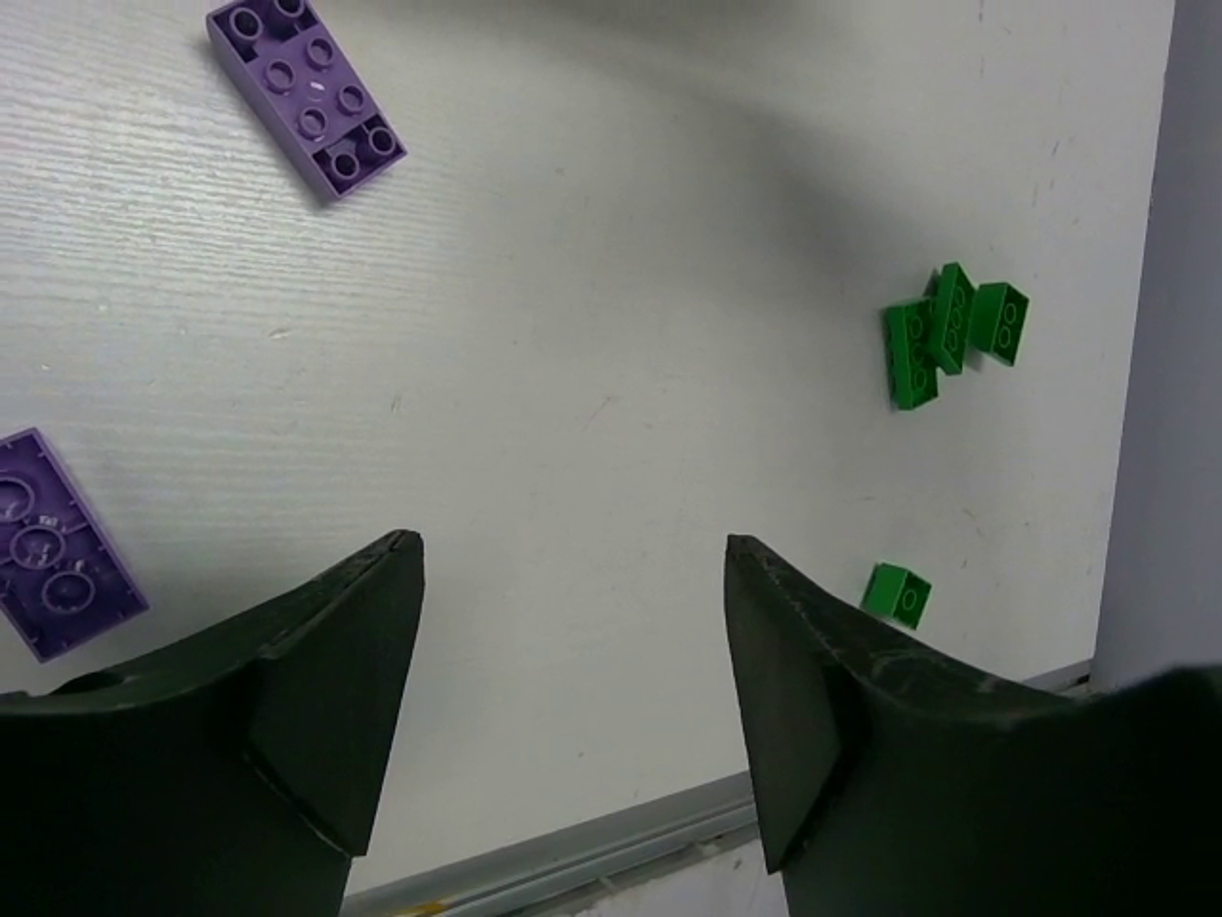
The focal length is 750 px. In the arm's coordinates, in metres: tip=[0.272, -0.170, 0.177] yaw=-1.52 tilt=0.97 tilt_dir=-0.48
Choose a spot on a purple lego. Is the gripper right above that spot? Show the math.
Purple lego: pixel (281, 58)
Where the gripper would land: (329, 479)
Error right in the picture ≈ -0.018 m
Error up in the picture ≈ 0.140 m
Picture right, in the arm's axes = (cos(yaw), sin(yaw)) = (cos(-1.52), sin(-1.52)) = (0.051, -0.999)
Picture up, in the arm's axes = (-sin(yaw), cos(yaw)) = (0.999, 0.051)
Move = error right * picture right + error up * picture up = -0.018 * (0.051, -0.999) + 0.140 * (0.999, 0.051) = (0.139, 0.025) m
Target = tip + move = (0.272, -0.170) + (0.139, 0.025) = (0.411, -0.145) m
Distance to move = sqrt(0.139^2 + 0.025^2) = 0.141 m
Lined up (within 0.02 m)? 0.141 >= 0.02, so no
